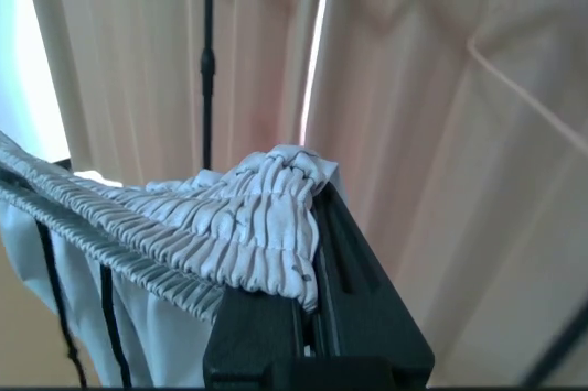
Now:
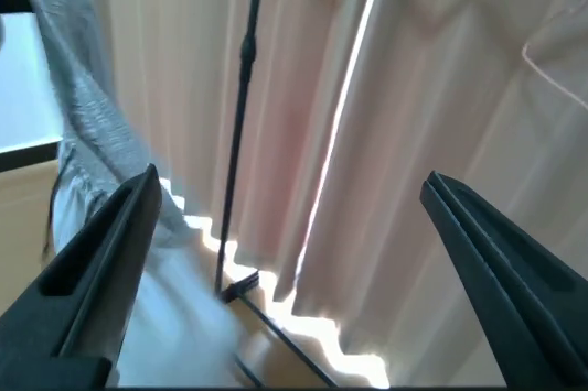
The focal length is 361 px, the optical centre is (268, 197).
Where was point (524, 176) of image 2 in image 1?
[484, 164]
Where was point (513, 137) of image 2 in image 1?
[470, 127]
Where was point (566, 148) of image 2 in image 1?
[519, 134]
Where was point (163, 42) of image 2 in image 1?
[126, 58]
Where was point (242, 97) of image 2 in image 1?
[207, 109]
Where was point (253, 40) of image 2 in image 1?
[211, 53]
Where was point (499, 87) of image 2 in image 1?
[452, 80]
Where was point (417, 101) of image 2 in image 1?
[377, 100]
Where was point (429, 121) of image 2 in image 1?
[391, 118]
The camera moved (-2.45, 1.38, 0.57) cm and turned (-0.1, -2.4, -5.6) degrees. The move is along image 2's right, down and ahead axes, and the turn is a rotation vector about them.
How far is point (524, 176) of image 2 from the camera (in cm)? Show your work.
Same point in image 1: (484, 164)
Lens distortion: small
With the camera's turn undone = (484, 164) rotated by (0.1, 2.4, 5.6) degrees = (507, 185)
Shift in x = 507 − 524 = -17 px
Pixels from centre = 507 − 268 = 239 px
Depth = (focal length × move right − pixels from centre × move ahead) ÷ shift = (361 × (-2.45) − 239 × 0.57) ÷ (-17) = (-884.45 − 136.23) ÷ (-17) = -1020.68 ÷ (-17) = 60.0 cm
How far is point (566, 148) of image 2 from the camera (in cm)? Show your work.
Same point in image 1: (519, 134)
Lens distortion: small
With the camera's turn undone = (519, 134) rotated by (0.1, 2.4, 5.6) degrees = (547, 158)
Shift in x = 547 − 566 = -19 px
Pixels from centre = 547 − 268 = 279 px
Depth = (focal length × move right − pixels from centre × move ahead) ÷ shift = (361 × (-2.45) − 279 × 0.57) ÷ (-19) = (-884.45 − 159.03) ÷ (-19) = -1043.48 ÷ (-19) = 54.9 cm
